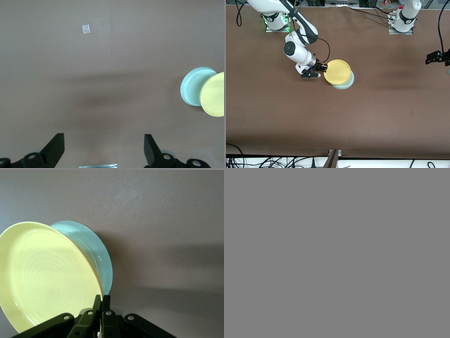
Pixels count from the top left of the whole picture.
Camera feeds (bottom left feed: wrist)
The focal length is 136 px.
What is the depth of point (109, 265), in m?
0.226
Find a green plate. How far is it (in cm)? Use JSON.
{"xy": [99, 257], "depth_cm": 22.1}
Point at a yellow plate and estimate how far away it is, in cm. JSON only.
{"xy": [45, 279], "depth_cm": 19.7}
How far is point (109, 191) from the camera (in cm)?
20.6
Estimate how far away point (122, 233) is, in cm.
21.3
